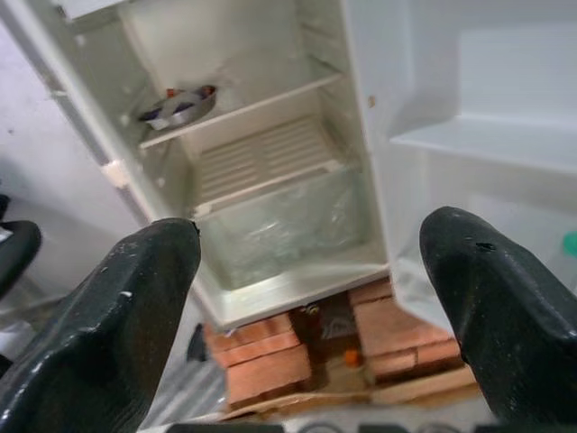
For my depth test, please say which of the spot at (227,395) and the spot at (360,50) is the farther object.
The spot at (227,395)
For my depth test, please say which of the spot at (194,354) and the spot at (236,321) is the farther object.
The spot at (194,354)
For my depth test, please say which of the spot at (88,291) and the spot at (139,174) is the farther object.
The spot at (139,174)
